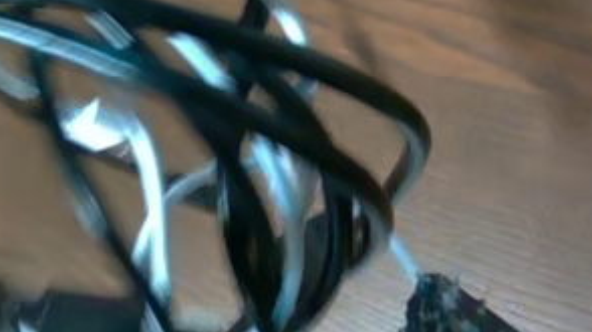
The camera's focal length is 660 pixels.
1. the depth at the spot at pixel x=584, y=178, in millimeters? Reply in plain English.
The spot at pixel x=584, y=178 has a depth from the camera of 289 millimeters.
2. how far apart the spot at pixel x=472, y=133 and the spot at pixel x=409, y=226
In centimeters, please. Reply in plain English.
The distance separating the spot at pixel x=472, y=133 and the spot at pixel x=409, y=226 is roughly 5.1 centimeters.
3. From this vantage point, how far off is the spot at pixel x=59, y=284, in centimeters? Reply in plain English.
The z-distance from the camera to the spot at pixel x=59, y=284 is 42.6 centimeters.
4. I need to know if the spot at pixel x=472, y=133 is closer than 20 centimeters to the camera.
No.
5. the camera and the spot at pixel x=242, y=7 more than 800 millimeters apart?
No.
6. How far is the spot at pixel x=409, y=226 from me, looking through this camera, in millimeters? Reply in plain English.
The distance between the lens and the spot at pixel x=409, y=226 is 320 millimeters.
